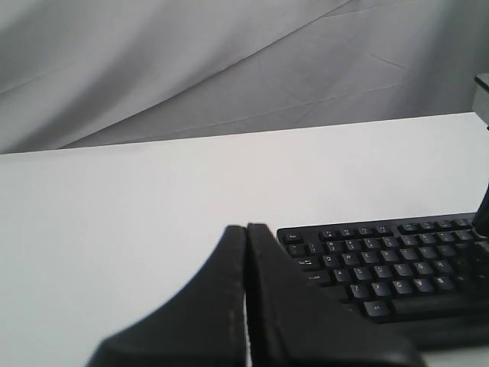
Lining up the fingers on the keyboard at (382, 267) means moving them 12.6 cm to the right and 13.7 cm down.
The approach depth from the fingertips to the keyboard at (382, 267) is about 19.2 cm.
